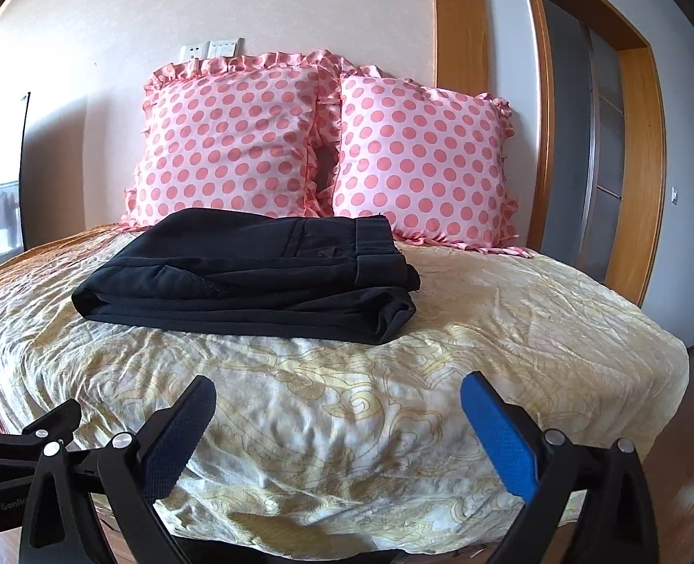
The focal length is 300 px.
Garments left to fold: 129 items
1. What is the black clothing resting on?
The bed
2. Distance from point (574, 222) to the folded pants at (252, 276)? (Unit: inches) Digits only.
80.6
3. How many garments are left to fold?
129 items
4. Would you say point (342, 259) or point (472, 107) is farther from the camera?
point (472, 107)
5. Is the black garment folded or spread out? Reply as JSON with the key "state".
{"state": "folded"}
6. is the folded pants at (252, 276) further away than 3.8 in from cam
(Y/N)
Y
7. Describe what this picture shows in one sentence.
A robot gripper is held open in front of a bed with a patterned cream and yellow cover, where a dark garment lies in front of pink polka-dot pillows.
